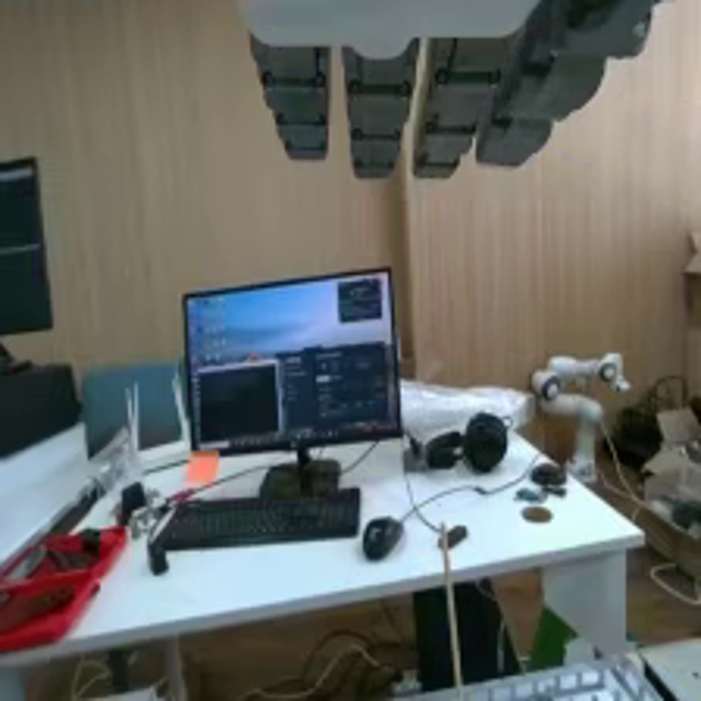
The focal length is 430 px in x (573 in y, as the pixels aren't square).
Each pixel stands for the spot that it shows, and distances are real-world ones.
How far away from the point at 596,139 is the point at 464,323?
1177mm

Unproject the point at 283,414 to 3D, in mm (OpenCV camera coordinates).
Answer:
(-176, 121, 1054)

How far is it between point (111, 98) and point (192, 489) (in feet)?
6.85

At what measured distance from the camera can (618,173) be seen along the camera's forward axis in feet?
8.59

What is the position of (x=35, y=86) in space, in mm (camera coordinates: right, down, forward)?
(-1769, -1100, 2360)

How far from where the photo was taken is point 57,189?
2.42 meters

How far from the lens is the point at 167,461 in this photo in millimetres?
1307

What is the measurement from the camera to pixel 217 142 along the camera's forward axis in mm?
2454

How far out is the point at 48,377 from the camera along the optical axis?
1.13 meters

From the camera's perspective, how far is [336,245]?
2.56m

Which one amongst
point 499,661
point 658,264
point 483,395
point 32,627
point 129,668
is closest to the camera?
point 32,627

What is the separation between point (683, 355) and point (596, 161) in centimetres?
111.8

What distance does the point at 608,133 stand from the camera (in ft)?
8.50

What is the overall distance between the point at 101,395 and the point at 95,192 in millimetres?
895

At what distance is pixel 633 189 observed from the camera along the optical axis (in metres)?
2.63

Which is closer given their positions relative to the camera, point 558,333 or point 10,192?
point 10,192

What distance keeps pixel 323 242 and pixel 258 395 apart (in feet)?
5.25

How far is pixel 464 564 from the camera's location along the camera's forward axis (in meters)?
0.73

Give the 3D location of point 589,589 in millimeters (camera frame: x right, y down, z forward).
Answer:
(422, 326, 764)

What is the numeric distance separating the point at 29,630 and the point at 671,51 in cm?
352.1

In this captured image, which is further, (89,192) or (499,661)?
(89,192)

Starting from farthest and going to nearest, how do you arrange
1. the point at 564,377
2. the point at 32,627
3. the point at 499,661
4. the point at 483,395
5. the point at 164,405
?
the point at 564,377
the point at 164,405
the point at 483,395
the point at 499,661
the point at 32,627

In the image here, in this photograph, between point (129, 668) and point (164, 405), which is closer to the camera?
point (129, 668)
